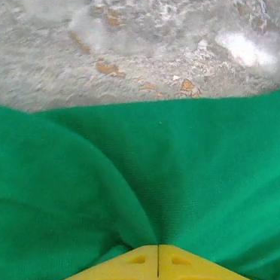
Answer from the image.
Q1. Operator question: how far should I jog the arm left/right and up/down to center on the green cloth seen at (270,166)? Round it. Tell me briefly.
A1. 5 centimetres right and 1 centimetre up, roughly.

Q2. Suppose you drive the end effector forward by 6 centimetres. Would you still come up short of the green cloth seen at (270,166)?
A2. No

